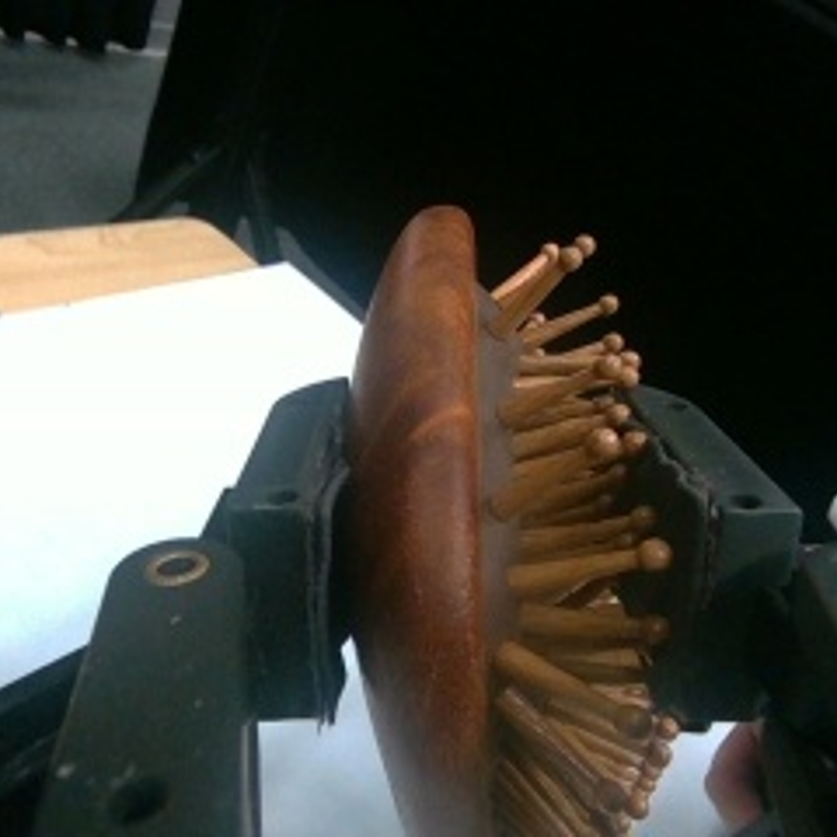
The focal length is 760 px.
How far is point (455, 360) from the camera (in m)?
0.085
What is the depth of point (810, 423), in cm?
102.5
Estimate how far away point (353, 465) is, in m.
0.089
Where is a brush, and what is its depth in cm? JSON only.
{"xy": [441, 629], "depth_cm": 7.3}
